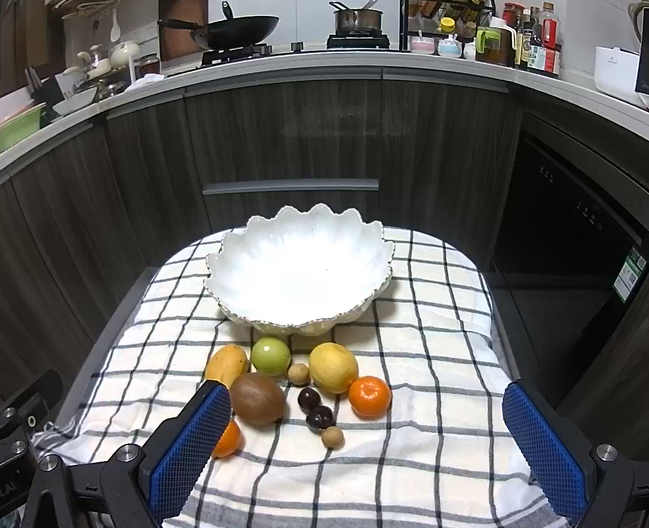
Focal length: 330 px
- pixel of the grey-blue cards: no grey-blue cards in this image
- the checked cloth near (361,494) camera distance: 0.26 m
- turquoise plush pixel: no turquoise plush in this image
